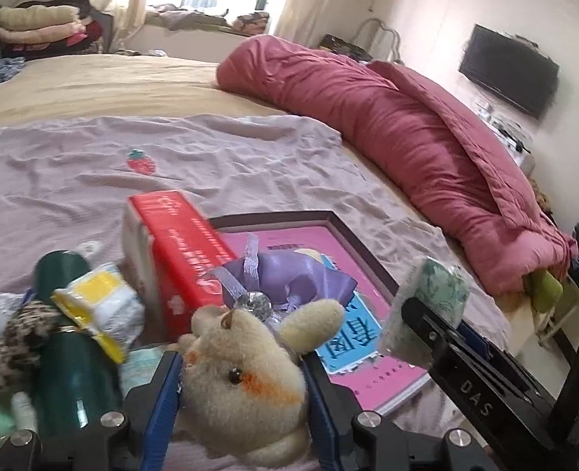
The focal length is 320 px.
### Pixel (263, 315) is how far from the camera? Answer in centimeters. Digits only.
11.9

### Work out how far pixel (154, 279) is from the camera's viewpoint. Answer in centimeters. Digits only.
26.7

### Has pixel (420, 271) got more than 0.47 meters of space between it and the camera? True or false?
false

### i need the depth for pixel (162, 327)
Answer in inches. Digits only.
10.5

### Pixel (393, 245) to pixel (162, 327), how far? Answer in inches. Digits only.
16.9

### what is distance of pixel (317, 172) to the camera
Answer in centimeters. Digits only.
72.0

